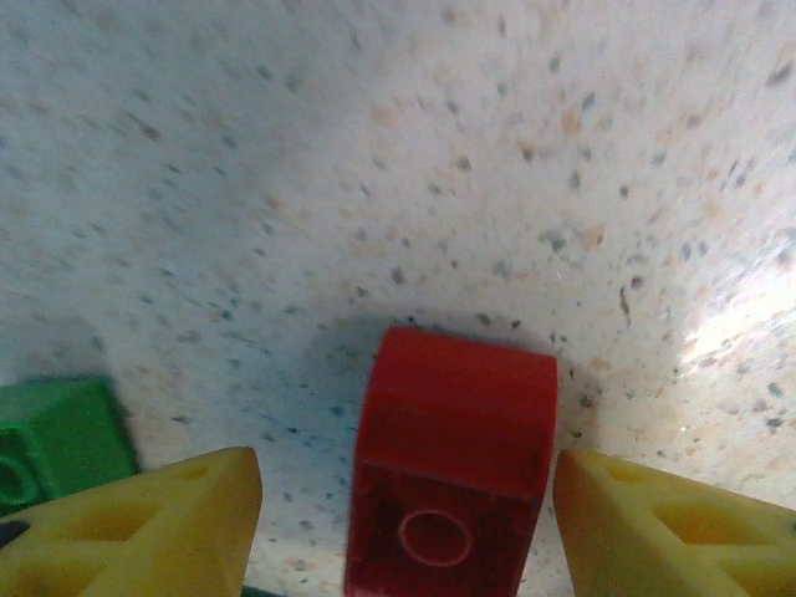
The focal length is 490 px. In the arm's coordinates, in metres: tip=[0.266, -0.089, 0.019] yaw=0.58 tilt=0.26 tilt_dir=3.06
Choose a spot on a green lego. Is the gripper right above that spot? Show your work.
Green lego: at (56, 435)
Spot straight below the gripper: (404, 475)
Offset right in the picture ≈ -0.077 m
Offset up in the picture ≈ 0.000 m
Picture right, in the arm's axes = (cos(yaw), sin(yaw)) = (cos(0.58), sin(0.58)) = (0.836, 0.548)
Picture up, in the arm's axes = (-sin(yaw), cos(yaw)) = (-0.548, 0.836)
Move = offset right * picture right + offset up * picture up = -0.077 * (0.836, 0.548) + 0.000 * (-0.548, 0.836) = (-0.064, -0.042) m
New position = tip + move = (0.266, -0.089) + (-0.064, -0.042) = (0.202, -0.131) m
Length of the move = sqrt((-0.064)^2 + (-0.042)^2) = 0.077 m
Lined up (within 0.02 m)? 0.077 >= 0.02, so no
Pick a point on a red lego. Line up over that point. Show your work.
Red lego: at (454, 468)
Spot straight below the gripper: (404, 475)
Offset right in the picture ≈ 0.010 m
Offset up in the picture ≈ 0.009 m
Picture right, in the arm's axes = (cos(yaw), sin(yaw)) = (cos(0.58), sin(0.58)) = (0.836, 0.548)
Picture up, in the arm's axes = (-sin(yaw), cos(yaw)) = (-0.548, 0.836)
Move = offset right * picture right + offset up * picture up = 0.010 * (0.836, 0.548) + 0.009 * (-0.548, 0.836) = (0.003, 0.013) m
New position = tip + move = (0.266, -0.089) + (0.003, 0.013) = (0.269, -0.076) m
Length of the move = sqrt(0.003^2 + 0.013^2) = 0.013 m
Already lined up (within 0.02 m)? 0.013 < 0.02, so yes
